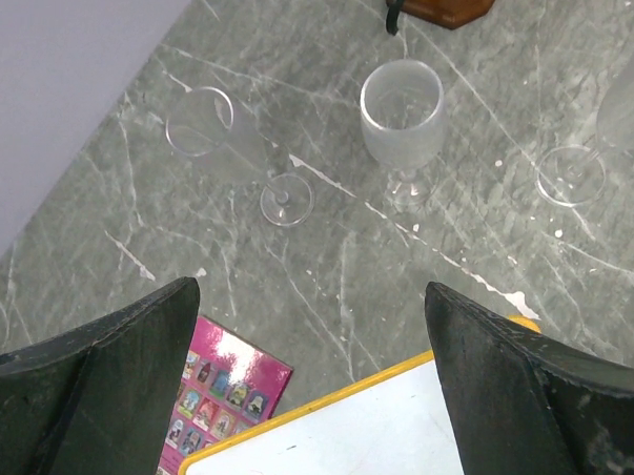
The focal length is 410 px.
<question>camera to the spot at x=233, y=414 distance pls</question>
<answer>about 0.453 metres</answer>
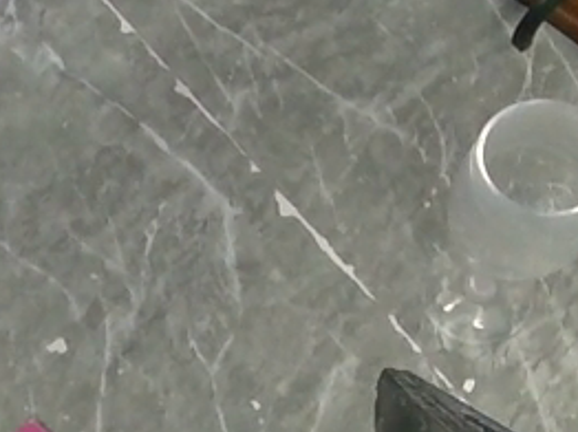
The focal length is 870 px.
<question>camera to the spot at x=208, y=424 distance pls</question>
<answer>about 0.529 metres</answer>
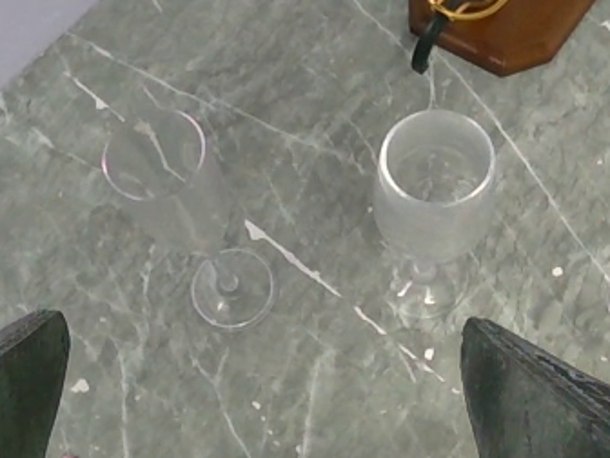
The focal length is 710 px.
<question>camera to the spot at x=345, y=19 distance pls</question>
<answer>about 0.639 metres</answer>
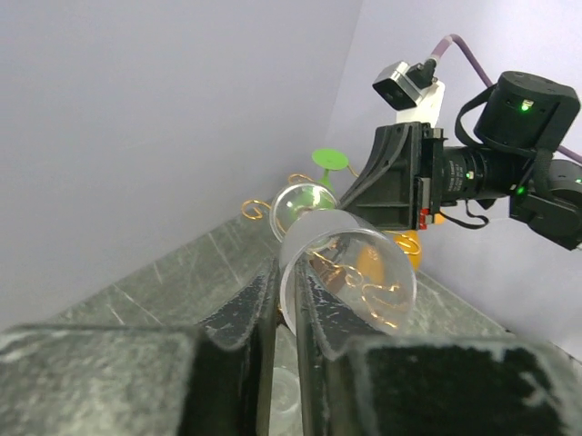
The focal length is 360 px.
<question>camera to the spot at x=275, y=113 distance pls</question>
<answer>about 0.794 metres</answer>
